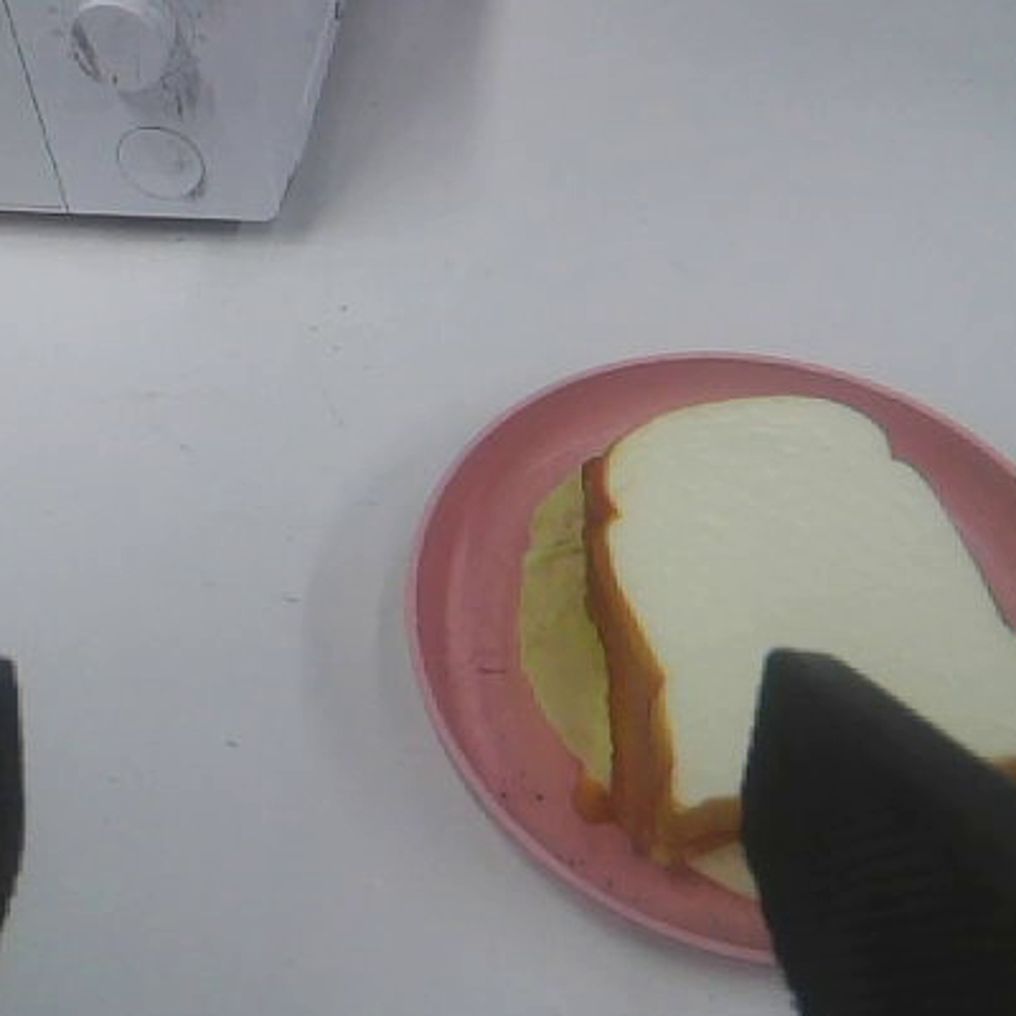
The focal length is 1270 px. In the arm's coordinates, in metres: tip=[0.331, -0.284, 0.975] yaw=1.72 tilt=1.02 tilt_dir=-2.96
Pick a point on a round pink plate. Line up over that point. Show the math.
Round pink plate: pixel (473, 621)
Where the gripper would land: below the picture
Offset right in the picture ≈ 0.023 m
Offset up in the picture ≈ 0.147 m
Picture right, in the arm's axes = (cos(yaw), sin(yaw)) = (cos(1.72), sin(1.72)) = (-0.149, 0.989)
Picture up, in the arm's axes = (-sin(yaw), cos(yaw)) = (-0.989, -0.149)
Move = offset right · picture right + offset up · picture up = 0.023 · (-0.149, 0.989) + 0.147 · (-0.989, -0.149) = (-0.149, 0.001) m
Goal = tip + move = (0.331, -0.284) + (-0.149, 0.001) = (0.182, -0.283) m
Length of the move = √((-0.149)² + 0.001²) = 0.149 m
Lined up already (within 0.02 m)? 0.149 ≥ 0.02, so no
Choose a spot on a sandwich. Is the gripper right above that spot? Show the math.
Sandwich: pixel (765, 593)
Where the gripper would land: below the picture
Offset right in the picture ≈ 0.104 m
Offset up in the picture ≈ 0.131 m
Picture right, in the arm's axes = (cos(yaw), sin(yaw)) = (cos(1.72), sin(1.72)) = (-0.149, 0.989)
Picture up, in the arm's axes = (-sin(yaw), cos(yaw)) = (-0.989, -0.149)
Move = offset right · picture right + offset up · picture up = 0.104 · (-0.149, 0.989) + 0.131 · (-0.989, -0.149) = (-0.145, 0.083) m
Goal = tip + move = (0.331, -0.284) + (-0.145, 0.083) = (0.186, -0.201) m
Length of the move = √((-0.145)² + 0.083²) = 0.167 m
Lined up (within 0.02 m)? 0.167 ≥ 0.02, so no
